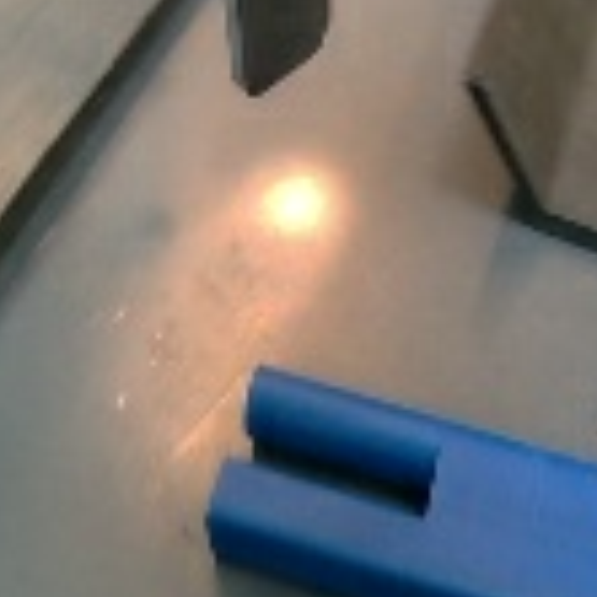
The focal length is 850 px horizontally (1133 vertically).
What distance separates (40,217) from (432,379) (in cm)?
12.9

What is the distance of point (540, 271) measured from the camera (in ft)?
0.826

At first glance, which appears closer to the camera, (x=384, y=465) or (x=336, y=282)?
(x=384, y=465)

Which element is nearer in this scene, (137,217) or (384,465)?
(384,465)

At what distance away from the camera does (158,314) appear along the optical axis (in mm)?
249

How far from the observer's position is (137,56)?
311mm

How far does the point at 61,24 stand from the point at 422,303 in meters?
0.136

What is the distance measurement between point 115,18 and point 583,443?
0.189m

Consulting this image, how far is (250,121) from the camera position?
0.294 meters

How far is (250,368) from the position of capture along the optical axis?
9.34 inches

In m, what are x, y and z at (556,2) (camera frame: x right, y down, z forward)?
(0.088, -0.076, 0.286)

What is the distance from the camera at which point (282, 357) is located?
0.785 ft

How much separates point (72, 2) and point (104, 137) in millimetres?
34

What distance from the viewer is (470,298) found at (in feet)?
0.812

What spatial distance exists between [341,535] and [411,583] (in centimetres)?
1.8

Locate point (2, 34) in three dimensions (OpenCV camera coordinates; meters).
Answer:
(-0.089, -0.060, 0.272)

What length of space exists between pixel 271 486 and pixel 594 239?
12.1 cm

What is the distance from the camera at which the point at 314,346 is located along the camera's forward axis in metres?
0.241

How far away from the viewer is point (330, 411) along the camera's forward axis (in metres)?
0.211

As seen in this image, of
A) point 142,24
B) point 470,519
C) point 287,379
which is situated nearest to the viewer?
point 470,519

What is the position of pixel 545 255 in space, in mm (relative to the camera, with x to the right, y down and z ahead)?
(76, -10, 255)

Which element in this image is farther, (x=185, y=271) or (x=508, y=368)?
(x=185, y=271)

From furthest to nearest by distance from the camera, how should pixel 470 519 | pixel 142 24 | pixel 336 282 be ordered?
1. pixel 142 24
2. pixel 336 282
3. pixel 470 519
